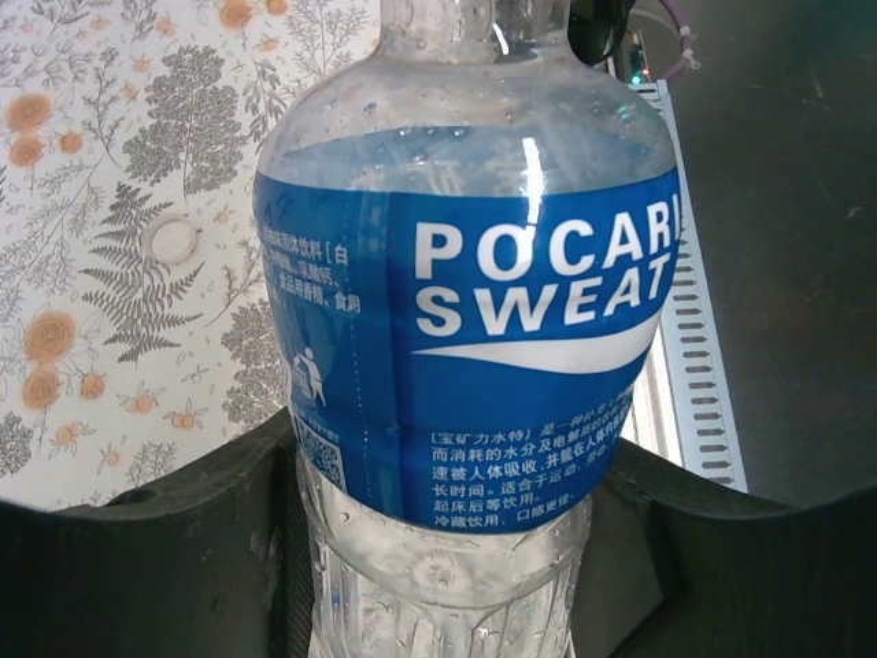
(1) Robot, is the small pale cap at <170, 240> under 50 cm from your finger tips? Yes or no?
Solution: Yes
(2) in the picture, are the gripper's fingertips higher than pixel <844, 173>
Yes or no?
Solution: No
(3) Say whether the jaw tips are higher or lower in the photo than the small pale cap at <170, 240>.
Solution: Lower
